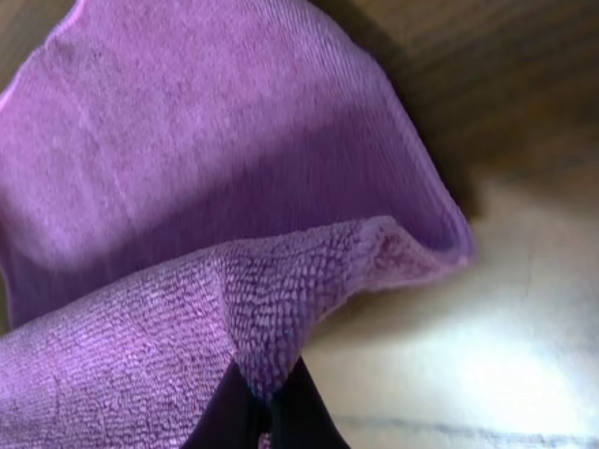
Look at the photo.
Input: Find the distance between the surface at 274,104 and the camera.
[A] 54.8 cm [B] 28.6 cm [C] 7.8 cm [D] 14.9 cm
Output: D
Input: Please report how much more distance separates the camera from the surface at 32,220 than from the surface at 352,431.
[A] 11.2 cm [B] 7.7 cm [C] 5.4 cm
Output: B
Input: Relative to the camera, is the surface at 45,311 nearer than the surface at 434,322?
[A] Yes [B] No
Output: B
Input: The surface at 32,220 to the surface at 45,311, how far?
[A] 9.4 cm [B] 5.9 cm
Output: B
